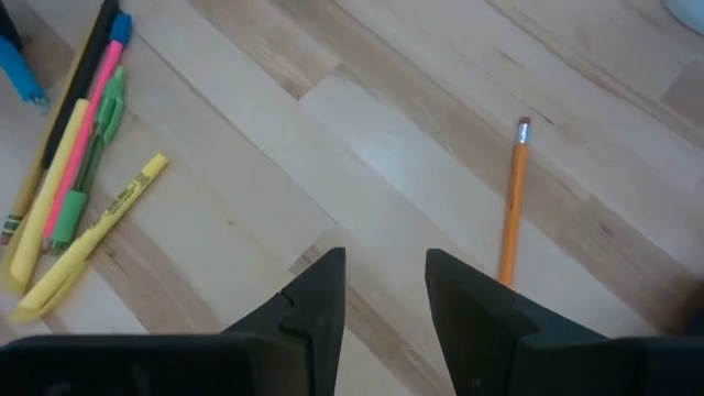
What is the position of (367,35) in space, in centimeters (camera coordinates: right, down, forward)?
(1.2, -12.4, 26.9)

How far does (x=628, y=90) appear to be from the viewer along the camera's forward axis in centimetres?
25.5

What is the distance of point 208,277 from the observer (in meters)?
0.234

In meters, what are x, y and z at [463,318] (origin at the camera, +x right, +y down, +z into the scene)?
(0.025, 0.026, 0.079)

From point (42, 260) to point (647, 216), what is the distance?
0.405 metres

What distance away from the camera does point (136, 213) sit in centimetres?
24.3

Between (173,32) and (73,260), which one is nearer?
(73,260)

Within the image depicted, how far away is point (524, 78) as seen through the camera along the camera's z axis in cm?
25.9

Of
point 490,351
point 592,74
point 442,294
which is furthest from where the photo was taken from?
point 592,74

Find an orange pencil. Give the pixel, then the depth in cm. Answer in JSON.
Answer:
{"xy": [512, 204], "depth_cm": 23.9}

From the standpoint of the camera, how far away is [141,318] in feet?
0.750

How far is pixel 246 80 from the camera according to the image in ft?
0.863

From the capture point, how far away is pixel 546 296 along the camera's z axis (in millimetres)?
226

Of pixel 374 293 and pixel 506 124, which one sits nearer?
pixel 374 293

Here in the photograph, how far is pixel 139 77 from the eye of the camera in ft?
0.871

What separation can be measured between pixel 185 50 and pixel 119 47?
0.048 meters

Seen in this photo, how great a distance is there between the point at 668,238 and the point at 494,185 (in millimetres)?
117

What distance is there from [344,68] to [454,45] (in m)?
0.084
